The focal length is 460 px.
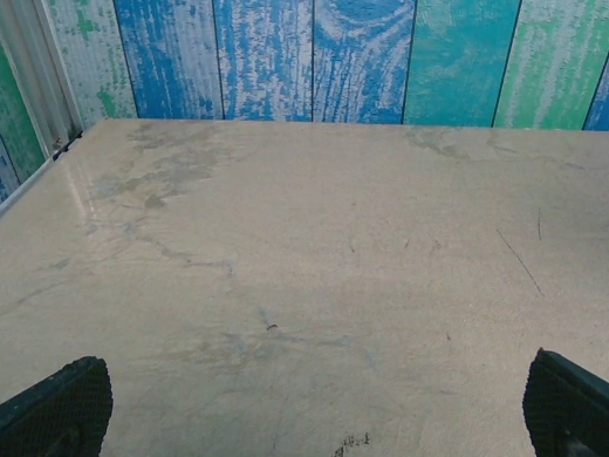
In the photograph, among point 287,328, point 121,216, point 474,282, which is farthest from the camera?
point 121,216

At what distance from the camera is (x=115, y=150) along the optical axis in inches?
16.60

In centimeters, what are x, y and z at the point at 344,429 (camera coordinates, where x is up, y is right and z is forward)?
(-9.2, 1.8, 20.9)

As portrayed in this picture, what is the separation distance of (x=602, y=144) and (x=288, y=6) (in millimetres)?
326

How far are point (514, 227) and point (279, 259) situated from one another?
171mm

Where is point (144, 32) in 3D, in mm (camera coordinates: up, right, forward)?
(193, -157, 446)

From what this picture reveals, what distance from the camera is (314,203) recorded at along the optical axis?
35.2 centimetres

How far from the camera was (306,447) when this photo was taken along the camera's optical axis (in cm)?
20.3

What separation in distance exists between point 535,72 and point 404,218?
238 mm

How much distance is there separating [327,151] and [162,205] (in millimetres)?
155

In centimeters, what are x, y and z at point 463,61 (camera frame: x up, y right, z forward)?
(16.4, 15.6, 44.1)

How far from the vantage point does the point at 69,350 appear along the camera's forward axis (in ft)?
0.80

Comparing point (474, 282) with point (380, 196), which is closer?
point (474, 282)

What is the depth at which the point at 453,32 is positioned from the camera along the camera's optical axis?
426 mm

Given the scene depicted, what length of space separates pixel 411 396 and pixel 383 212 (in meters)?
0.15

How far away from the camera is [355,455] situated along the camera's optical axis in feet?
0.66

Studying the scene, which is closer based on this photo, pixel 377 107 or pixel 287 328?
pixel 287 328

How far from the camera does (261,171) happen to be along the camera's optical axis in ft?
1.28

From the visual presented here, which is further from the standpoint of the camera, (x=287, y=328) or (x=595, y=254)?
(x=595, y=254)

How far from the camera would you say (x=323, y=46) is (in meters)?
0.44

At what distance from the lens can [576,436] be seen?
0.08 m

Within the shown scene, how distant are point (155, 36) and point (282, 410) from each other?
0.38m

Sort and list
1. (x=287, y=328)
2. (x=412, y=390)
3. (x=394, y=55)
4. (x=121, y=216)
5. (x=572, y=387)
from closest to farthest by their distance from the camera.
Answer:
1. (x=572, y=387)
2. (x=412, y=390)
3. (x=287, y=328)
4. (x=121, y=216)
5. (x=394, y=55)
